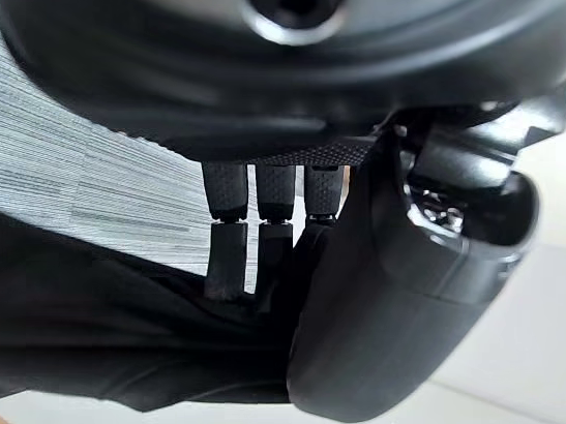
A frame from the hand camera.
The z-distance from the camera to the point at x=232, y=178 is 5.2in.
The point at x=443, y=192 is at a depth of 2.6in.
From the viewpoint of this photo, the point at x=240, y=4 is 1.8in away.
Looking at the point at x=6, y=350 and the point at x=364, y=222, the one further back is the point at x=6, y=350.
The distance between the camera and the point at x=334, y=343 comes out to 3.0in.
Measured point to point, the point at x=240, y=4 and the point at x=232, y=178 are 3.5in apart.
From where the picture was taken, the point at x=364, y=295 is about 2.7in away.
